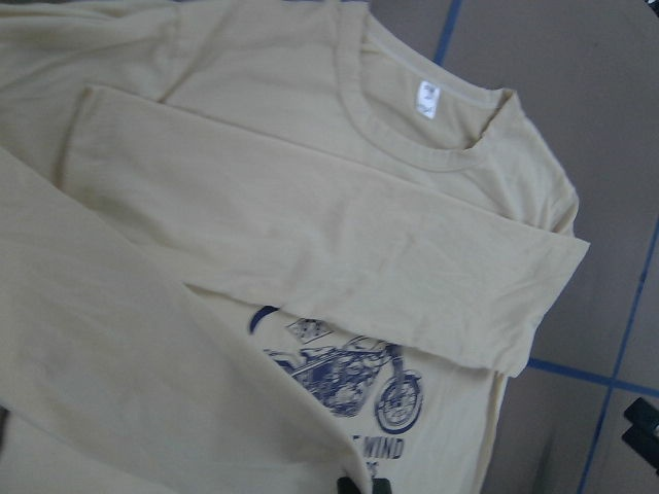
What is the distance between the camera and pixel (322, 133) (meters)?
The depth is 0.340 m.
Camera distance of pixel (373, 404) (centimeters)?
About 39.3 cm.
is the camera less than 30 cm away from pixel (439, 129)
nope
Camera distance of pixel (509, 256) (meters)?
0.439 m or so.
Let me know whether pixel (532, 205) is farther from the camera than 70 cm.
nope
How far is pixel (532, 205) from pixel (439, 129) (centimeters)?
About 13.1 cm, straight-line.
